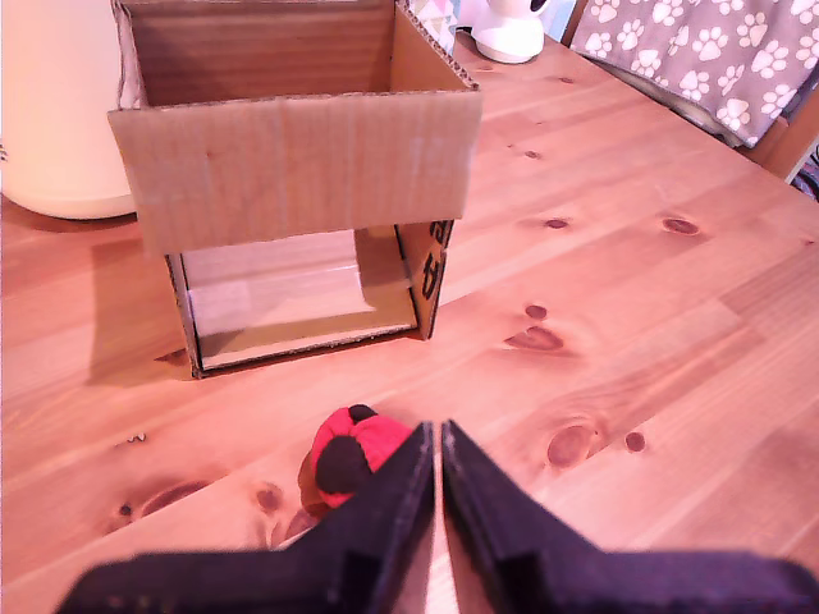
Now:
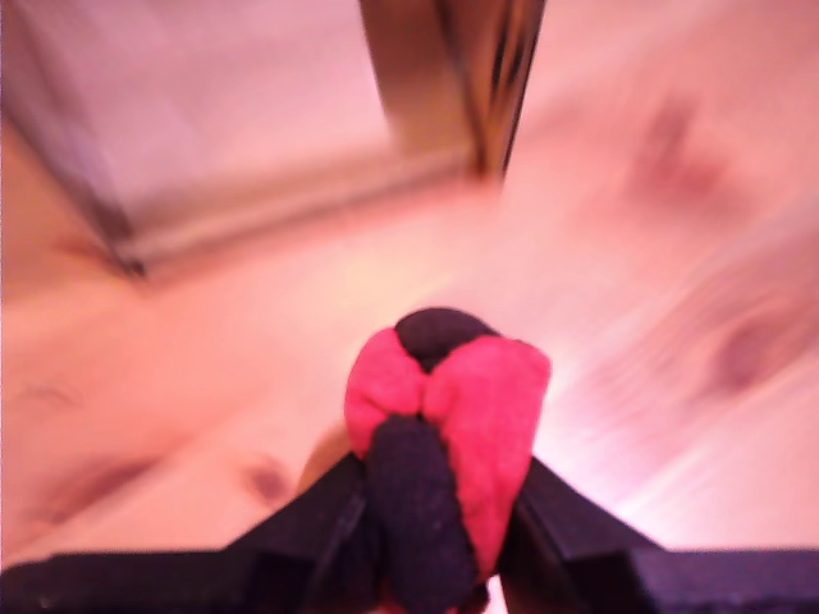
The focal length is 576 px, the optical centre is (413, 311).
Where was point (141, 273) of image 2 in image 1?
[210, 375]
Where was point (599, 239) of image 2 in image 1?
[485, 376]
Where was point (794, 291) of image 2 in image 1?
[598, 413]
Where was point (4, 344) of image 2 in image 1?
[116, 411]
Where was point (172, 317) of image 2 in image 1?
[222, 403]
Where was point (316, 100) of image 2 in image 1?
[323, 286]
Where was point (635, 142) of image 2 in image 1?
[511, 323]
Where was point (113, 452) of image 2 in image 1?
[178, 477]
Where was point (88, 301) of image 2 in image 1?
[172, 390]
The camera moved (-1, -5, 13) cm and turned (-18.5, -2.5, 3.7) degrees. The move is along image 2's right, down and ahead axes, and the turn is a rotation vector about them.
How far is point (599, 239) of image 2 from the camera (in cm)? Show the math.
Same point in image 1: (485, 376)
Lens distortion: small
Corrected for the turn = (485, 376) rotated by (18.5, 2.5, -3.7) degrees = (510, 182)
Parallax in x = 510 - 599 = -89 px
Pixels from centre = 510 - 413 = 97 px
Depth = (focal length * move right - pixels from centre * move ahead) / parallax = (576 * (-1) - 97 * 13) / (-89) = (-576 - 1261) / (-89) = -1837 / (-89) = 20.6 cm
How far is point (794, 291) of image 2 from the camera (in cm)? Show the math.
Same point in image 1: (598, 413)
Lens distortion: small
Corrected for the turn = (598, 413) rotated by (18.5, 2.5, -3.7) degrees = (626, 212)
Parallax in x = 626 - 794 = -168 px
Pixels from centre = 626 - 413 = 213 px
Depth = (focal length * move right - pixels from centre * move ahead) / parallax = (576 * (-1) - 213 * 13) / (-168) = (-576 - 2769) / (-168) = -3345 / (-168) = 19.9 cm
